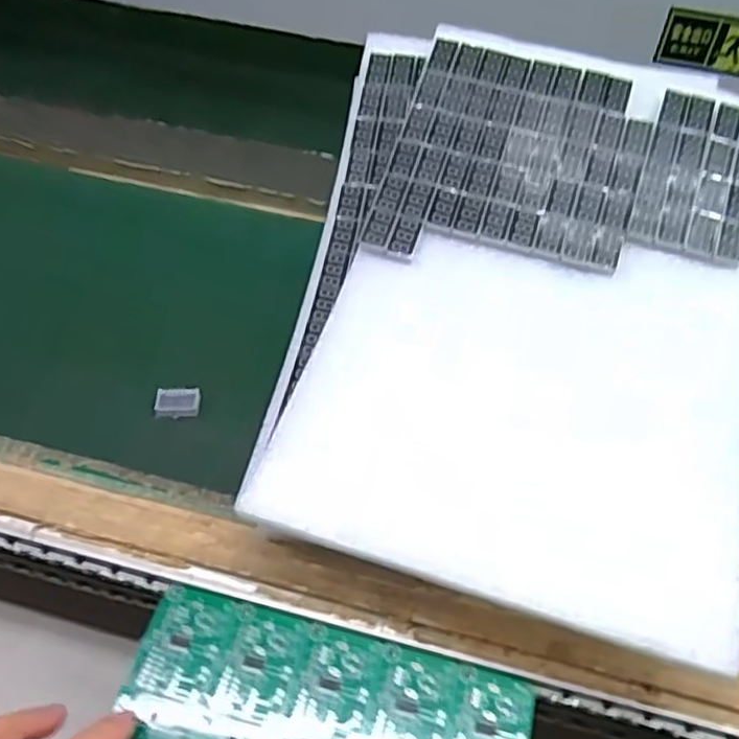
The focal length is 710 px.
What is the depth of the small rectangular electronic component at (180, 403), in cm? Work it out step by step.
Endpoints: (154, 404), (201, 402)
Actual span ≈ 2.7 cm
Span in the image = √((201 − 154)² + (404 − 402)²) = 47 px
Depth = focal length × actual span ÷ span in the image = 710 × 2.7 ÷ 47 = 40.8 cm
